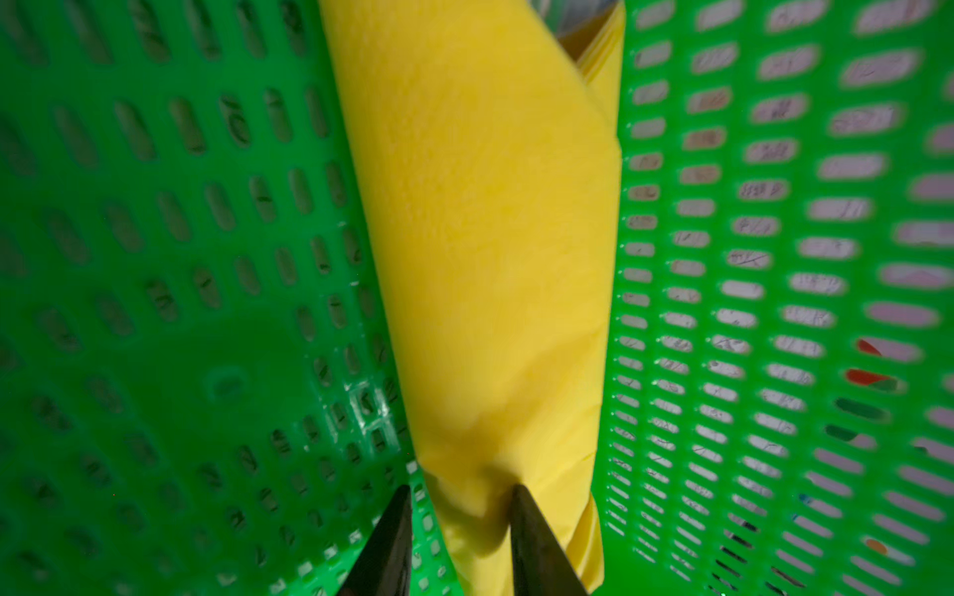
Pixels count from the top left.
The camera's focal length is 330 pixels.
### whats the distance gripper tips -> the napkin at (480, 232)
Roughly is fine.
7 centimeters.

